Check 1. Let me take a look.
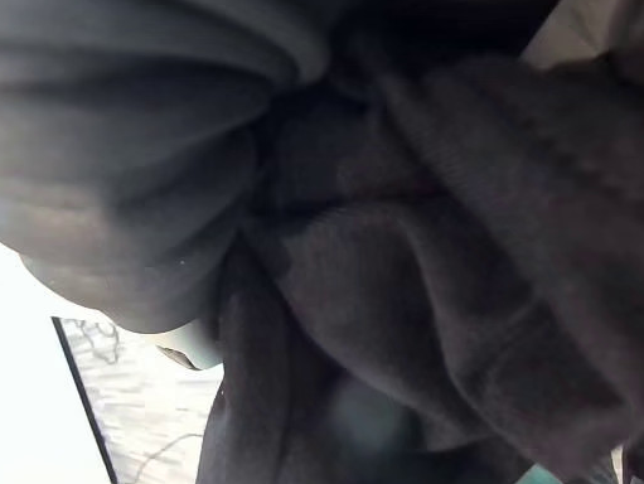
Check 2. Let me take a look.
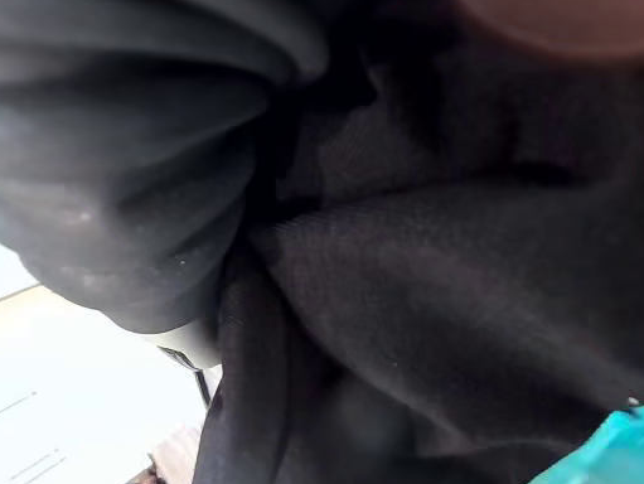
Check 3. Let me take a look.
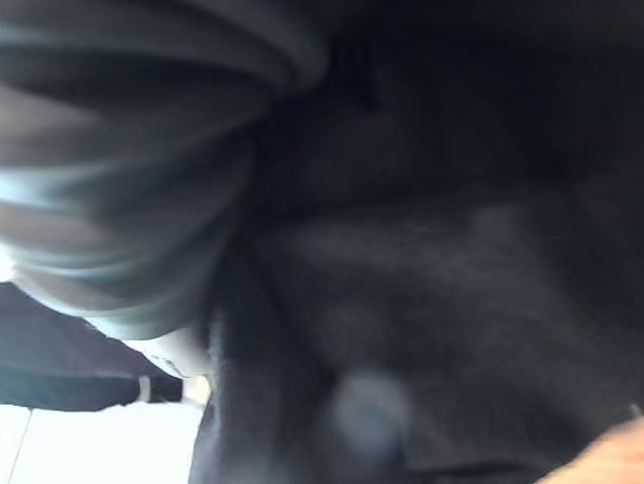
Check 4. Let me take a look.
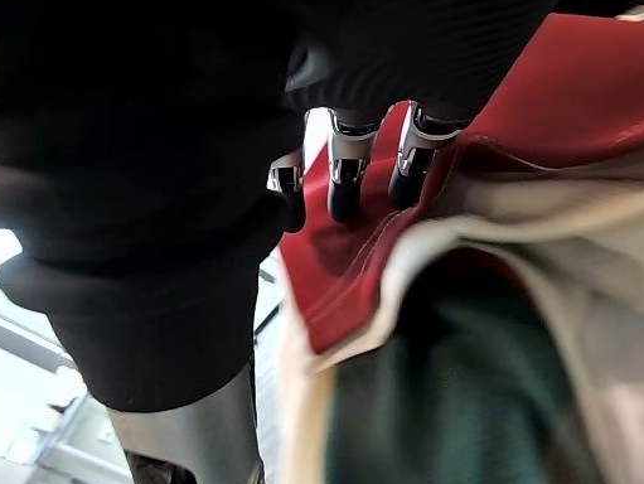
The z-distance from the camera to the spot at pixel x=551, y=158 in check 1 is 63 millimeters.
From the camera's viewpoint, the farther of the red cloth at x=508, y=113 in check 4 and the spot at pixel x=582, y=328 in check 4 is the red cloth at x=508, y=113 in check 4.
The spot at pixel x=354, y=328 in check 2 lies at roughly 72 millimeters from the camera.
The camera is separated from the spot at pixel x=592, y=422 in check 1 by 65 millimeters.
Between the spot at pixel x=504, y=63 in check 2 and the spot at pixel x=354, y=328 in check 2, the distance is 51 millimeters.
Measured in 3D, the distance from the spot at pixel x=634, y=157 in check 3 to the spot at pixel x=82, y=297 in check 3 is 112 millimeters.
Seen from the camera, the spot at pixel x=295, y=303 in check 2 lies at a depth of 74 millimeters.
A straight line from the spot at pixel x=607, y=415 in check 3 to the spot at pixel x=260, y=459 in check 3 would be 64 millimeters long.
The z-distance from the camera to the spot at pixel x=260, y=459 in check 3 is 69 millimeters.
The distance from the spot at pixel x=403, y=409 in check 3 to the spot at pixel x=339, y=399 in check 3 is 12 millimeters.
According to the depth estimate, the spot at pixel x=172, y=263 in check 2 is 65 millimeters from the camera.
